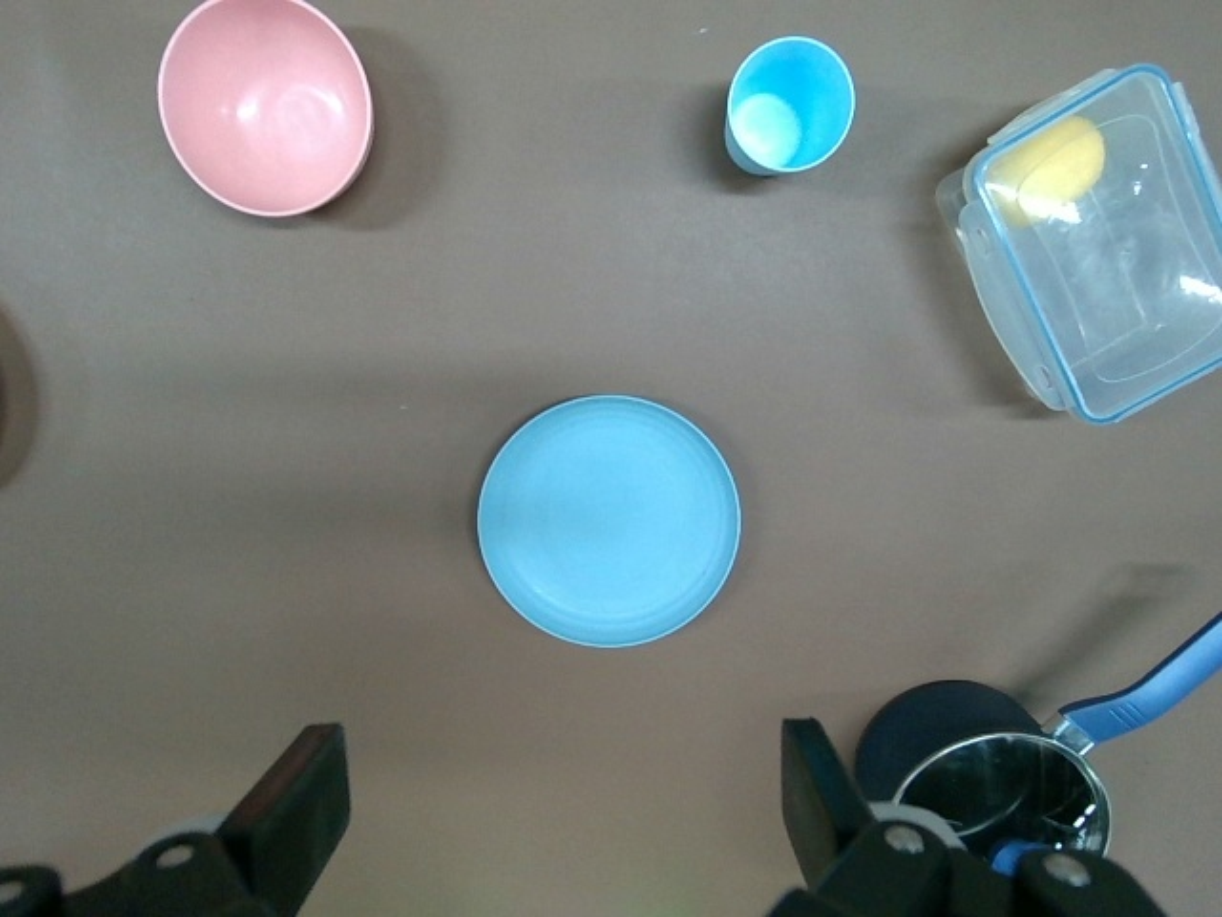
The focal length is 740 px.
Question: Toward which side of the frame must the blue plate at 608,501 be moved to get to the pink plate at 264,104? Say left or right. Format: JSON
Answer: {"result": "left"}

Question: To drag the pink plate at 264,104 across to the blue plate at 608,501, does it go up or down in the image? Format: JSON
Answer: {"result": "down"}

Question: Is the blue plate at 608,501 thinner than 290 millimeters in width? Format: JSON
Answer: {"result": true}

